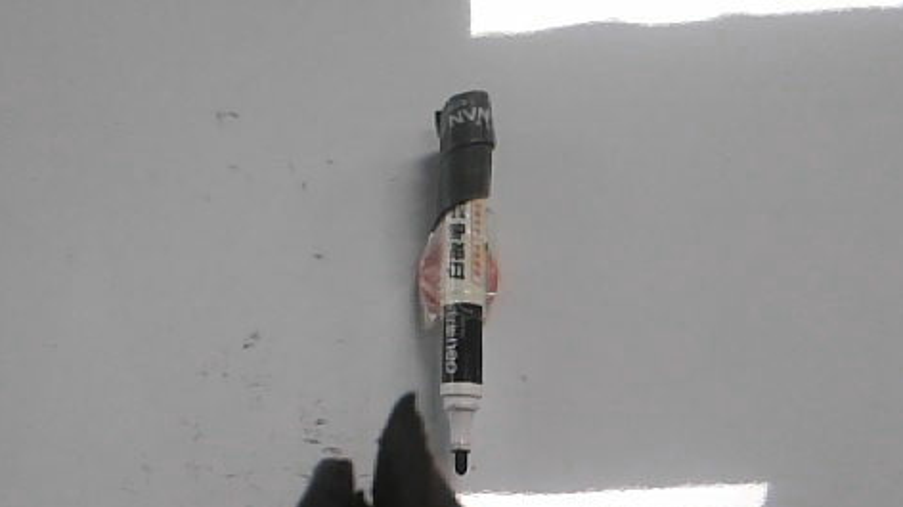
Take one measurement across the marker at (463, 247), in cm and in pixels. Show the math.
Actual size ≈ 13.3 cm
Opposite edges: (461, 94), (466, 466)
Size in the image = √((466 − 461)² + (466 − 94)²) = 372 px
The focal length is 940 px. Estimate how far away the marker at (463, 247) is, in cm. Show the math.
Distance from the camera = focal length × actual size / size in the image = 940 × 13.3 / 372 = 33.6 cm
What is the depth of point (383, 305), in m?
0.351
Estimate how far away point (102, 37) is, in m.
0.380
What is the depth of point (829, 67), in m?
0.373
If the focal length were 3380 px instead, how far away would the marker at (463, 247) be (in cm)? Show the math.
Distance from the camera = focal length × actual size / size in the image = 3380 × 13.3 / 372 = 120.8 cm
